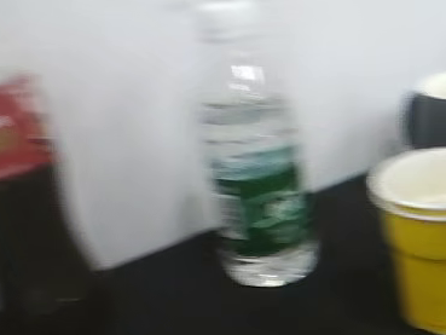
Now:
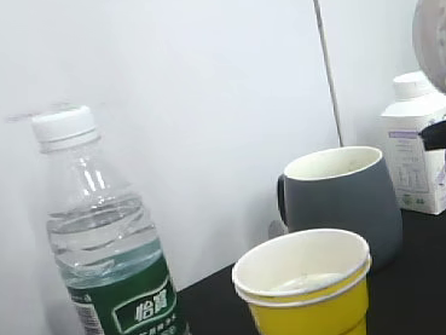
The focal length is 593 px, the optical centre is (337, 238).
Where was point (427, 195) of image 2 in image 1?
out of view
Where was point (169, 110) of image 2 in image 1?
[314, 12]
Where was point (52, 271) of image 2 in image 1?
[193, 159]
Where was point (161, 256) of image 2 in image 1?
[300, 159]
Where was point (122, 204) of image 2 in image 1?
[273, 104]
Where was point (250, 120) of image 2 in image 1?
[389, 30]
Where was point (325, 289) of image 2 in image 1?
out of view
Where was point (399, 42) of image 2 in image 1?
out of view
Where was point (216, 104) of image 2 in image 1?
[359, 10]
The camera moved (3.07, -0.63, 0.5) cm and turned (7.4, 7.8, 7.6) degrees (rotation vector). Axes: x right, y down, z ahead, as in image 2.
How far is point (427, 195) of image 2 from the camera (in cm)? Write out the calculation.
Match in image 1: out of view, so can't triangulate
Estimated depth ≈ 54.5 cm
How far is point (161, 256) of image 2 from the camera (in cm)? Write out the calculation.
Match in image 1: (300, 159)
Lens distortion: small
With the camera's turn undone = (300, 159) rotated by (-7.4, -7.8, -7.6) degrees = (213, 246)
Shift in x = 213 - 161 = 52 px
Pixels from centre = 213 - 337 = -124 px
Depth = (focal length * move right - pixels from centre * move ahead) / shift = (593 * 3.07 - (-124) * 0.5) / 52 = (1820.51 - (-62)) / 52 = 1882.51 / 52 = 36.2 cm
